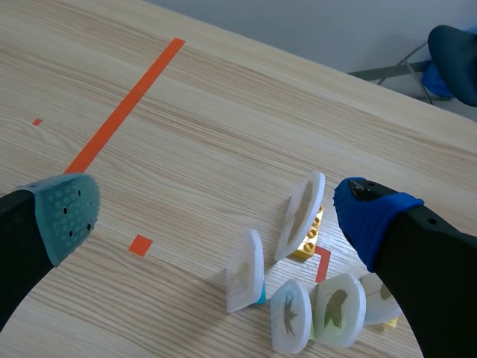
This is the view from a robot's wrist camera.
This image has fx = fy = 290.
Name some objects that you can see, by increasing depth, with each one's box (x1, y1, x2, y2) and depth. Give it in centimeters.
- yellow toy brick: [292, 206, 323, 260]; 32.6 cm
- dark blue chair: [378, 25, 477, 107]; 112.0 cm

